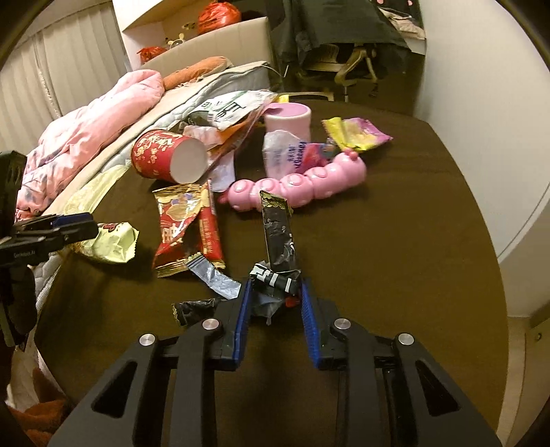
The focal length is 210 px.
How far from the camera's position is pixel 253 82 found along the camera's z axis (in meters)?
0.91

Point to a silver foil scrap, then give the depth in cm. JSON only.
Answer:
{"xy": [215, 280], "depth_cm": 13.7}

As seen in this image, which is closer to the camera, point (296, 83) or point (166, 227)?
point (166, 227)

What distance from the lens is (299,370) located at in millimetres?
113

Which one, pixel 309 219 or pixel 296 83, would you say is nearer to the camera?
pixel 309 219

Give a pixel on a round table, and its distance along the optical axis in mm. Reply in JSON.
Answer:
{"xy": [430, 213], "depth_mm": 179}

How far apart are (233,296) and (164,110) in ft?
2.30

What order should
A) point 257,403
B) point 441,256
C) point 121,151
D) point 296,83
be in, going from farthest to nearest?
1. point 296,83
2. point 121,151
3. point 441,256
4. point 257,403

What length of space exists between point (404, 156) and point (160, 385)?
33.0cm

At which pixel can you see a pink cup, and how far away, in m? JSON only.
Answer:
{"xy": [287, 119], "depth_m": 0.185}

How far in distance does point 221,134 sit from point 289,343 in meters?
0.21

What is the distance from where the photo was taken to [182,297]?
0.15 m

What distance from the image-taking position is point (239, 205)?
0.615 feet

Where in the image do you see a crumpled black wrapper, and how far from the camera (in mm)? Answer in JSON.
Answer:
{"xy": [278, 248], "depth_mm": 126}

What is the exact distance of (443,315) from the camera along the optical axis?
0.384 feet

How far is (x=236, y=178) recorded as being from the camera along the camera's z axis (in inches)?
9.27

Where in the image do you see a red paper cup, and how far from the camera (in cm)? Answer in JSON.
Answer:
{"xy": [168, 160], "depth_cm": 18.1}

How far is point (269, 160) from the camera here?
196mm

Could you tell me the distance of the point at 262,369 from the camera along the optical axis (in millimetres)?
115

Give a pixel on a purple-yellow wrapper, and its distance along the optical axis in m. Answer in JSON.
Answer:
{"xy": [358, 132], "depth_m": 0.253}

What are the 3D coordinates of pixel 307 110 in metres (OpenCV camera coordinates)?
(0.034, -0.125, 0.195)

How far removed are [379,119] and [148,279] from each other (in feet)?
1.40

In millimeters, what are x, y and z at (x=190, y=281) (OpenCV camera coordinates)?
(-69, 41, 159)
